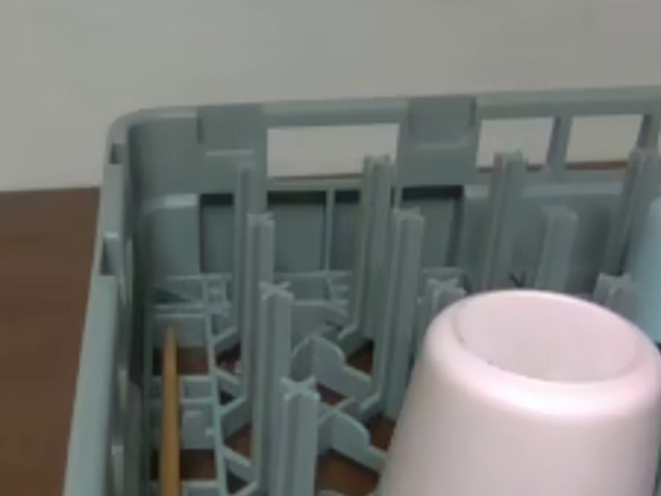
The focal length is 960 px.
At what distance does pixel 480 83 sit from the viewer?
0.627 m

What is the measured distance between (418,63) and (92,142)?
7.96 inches

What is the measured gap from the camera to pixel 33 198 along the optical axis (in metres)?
0.586

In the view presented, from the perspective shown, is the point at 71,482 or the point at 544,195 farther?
the point at 544,195

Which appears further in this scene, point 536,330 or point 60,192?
point 60,192

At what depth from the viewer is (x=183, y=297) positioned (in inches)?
17.76

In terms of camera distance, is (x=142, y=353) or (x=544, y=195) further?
(x=544, y=195)

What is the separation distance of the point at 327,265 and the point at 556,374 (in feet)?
0.788

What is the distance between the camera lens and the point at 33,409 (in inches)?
15.42

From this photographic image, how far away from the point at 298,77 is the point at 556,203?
0.618 ft

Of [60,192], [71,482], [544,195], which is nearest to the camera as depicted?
[71,482]

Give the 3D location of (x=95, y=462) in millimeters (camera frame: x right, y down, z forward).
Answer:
(-54, 50, 215)

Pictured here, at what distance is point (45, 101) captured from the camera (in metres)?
0.573

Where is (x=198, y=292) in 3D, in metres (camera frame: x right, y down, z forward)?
(-0.063, 0.021, 0.458)

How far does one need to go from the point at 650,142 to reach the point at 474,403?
0.906ft

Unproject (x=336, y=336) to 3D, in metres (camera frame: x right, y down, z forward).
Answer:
(0.001, 0.039, 0.428)

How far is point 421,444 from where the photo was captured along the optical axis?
26.0 centimetres

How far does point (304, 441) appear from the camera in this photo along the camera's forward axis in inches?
10.55

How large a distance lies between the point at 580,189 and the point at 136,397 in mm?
256

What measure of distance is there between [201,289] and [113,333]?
193mm

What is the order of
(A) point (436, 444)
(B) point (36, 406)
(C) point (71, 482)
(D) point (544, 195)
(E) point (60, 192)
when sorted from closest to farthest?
(C) point (71, 482) → (A) point (436, 444) → (B) point (36, 406) → (D) point (544, 195) → (E) point (60, 192)

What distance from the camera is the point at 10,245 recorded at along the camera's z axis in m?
0.526

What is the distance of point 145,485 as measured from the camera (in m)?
0.313
